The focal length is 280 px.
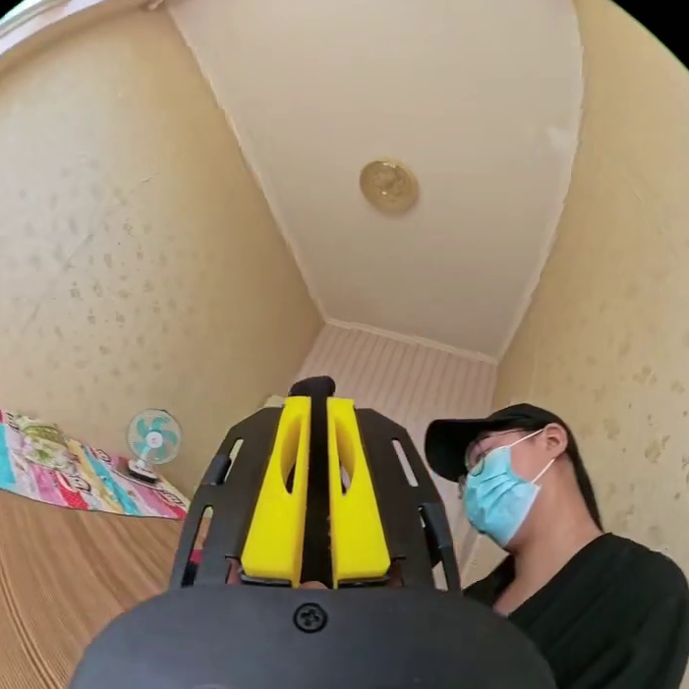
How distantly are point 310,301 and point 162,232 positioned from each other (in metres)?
2.291

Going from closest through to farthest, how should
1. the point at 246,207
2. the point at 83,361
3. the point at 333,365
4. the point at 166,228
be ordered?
the point at 83,361
the point at 166,228
the point at 246,207
the point at 333,365

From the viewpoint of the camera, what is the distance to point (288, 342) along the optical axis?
3.519 metres

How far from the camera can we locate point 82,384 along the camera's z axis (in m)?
1.325

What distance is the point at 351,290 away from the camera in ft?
12.018

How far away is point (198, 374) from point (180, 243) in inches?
45.37

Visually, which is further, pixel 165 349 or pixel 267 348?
pixel 267 348

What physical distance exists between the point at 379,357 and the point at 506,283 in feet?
6.118

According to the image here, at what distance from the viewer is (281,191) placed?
281.9cm

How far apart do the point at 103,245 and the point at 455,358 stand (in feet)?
12.833

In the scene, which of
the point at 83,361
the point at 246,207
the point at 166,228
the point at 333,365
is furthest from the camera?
the point at 333,365

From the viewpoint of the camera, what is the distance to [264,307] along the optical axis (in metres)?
3.058

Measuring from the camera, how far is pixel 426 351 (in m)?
3.761

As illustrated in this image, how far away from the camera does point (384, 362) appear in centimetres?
373.2

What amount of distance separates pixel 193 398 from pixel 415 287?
2.653 meters

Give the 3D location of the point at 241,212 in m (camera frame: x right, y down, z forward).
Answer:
(-0.996, -1.361, 2.571)

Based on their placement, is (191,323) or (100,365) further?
(191,323)

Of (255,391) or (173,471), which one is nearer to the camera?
(173,471)

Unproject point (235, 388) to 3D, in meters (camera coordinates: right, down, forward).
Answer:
(-1.125, 0.432, 2.706)

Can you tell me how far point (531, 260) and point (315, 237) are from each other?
230.0cm

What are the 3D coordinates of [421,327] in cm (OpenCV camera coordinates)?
(103.0, -24.2, 371.7)

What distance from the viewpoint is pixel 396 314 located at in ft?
12.121

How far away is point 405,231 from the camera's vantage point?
2.729 m
